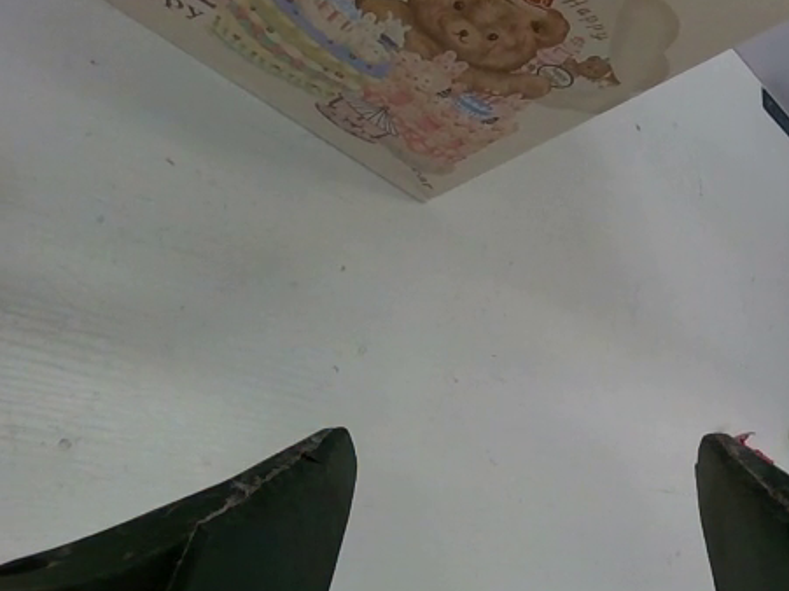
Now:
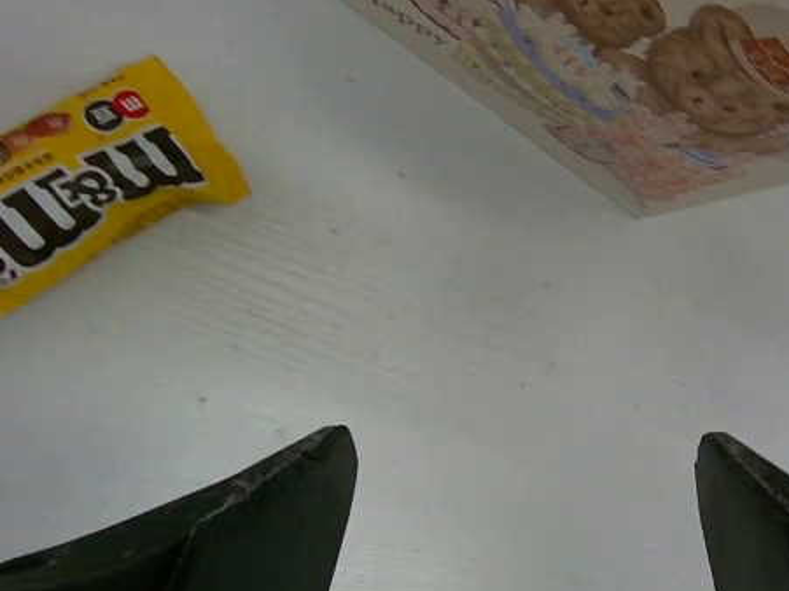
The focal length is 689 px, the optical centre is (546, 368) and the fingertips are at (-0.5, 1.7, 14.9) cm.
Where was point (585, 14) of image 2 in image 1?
out of view
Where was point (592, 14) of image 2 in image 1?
out of view
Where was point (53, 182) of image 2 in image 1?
out of view
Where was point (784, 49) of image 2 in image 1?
out of view
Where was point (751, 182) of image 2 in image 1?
[521, 139]
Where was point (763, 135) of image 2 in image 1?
[526, 66]
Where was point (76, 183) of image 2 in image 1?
out of view
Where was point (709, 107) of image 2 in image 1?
[474, 39]
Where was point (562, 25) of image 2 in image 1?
out of view
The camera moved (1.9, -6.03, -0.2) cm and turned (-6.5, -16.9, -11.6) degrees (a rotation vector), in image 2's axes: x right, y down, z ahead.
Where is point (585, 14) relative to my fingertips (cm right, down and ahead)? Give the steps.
In image 1: out of view, so can't triangulate
Depth ≈ 24.5 cm
Right of the camera = (x - centre x) · depth / focal length = (585 - 546) · 24.5 / 689 = 1.4 cm
Down from the camera = (y - centre y) · depth / focal length = (14 - 368) · 24.5 / 689 = -12.6 cm
Offset = (right, down, depth) - fingertips = (1.4, -12.6, 24.5) - (-0.5, 1.7, 14.9) = (1.9, -14.3, 9.6) cm
Between the fingers? no
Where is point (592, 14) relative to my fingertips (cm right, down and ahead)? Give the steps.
In image 1: out of view, so can't triangulate
Depth ≈ 24.3 cm
Right of the camera = (x - centre x) · depth / focal length = (592 - 546) · 24.3 / 689 = 1.6 cm
Down from the camera = (y - centre y) · depth / focal length = (14 - 368) · 24.3 / 689 = -12.5 cm
Offset = (right, down, depth) - fingertips = (1.6, -12.5, 24.3) - (-0.5, 1.7, 14.9) = (2.1, -14.2, 9.4) cm
Between the fingers? no
